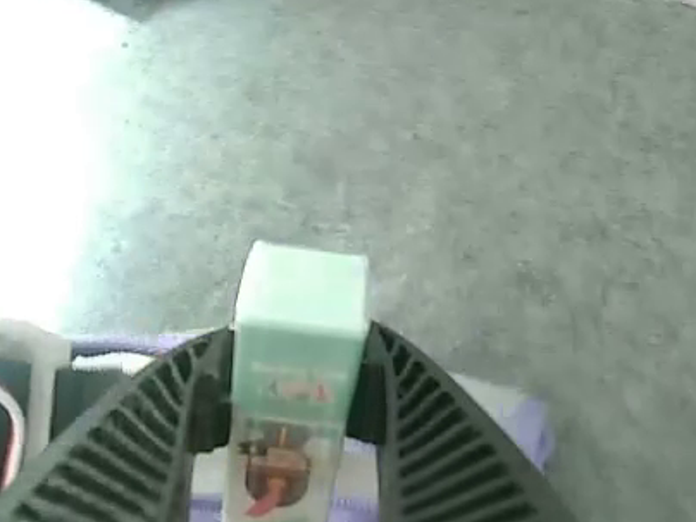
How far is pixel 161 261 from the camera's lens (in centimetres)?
44.8

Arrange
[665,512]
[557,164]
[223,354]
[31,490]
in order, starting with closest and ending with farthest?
1. [31,490]
2. [223,354]
3. [665,512]
4. [557,164]

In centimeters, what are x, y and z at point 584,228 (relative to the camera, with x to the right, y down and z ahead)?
(12.2, -1.7, 40.9)

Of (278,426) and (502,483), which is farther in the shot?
(278,426)

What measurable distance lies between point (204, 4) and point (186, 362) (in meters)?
0.478

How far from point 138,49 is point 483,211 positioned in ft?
0.910

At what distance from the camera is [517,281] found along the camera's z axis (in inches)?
15.77

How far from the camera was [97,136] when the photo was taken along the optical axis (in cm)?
50.4

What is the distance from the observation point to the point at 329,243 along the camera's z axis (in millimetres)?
431

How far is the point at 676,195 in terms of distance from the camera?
40.8cm

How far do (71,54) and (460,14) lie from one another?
0.277m

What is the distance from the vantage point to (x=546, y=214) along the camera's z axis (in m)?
0.416

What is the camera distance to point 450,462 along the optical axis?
10.0cm

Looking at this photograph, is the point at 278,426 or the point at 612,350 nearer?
the point at 278,426

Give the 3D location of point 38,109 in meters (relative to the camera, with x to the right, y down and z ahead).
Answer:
(-0.213, -0.104, 0.527)

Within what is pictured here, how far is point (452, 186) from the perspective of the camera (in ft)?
1.428

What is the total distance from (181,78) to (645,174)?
0.973ft

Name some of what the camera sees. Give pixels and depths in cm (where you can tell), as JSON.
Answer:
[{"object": "mint-green eraser", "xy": [305, 304]}, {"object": "pale green eraser", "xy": [295, 466], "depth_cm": 13.2}]
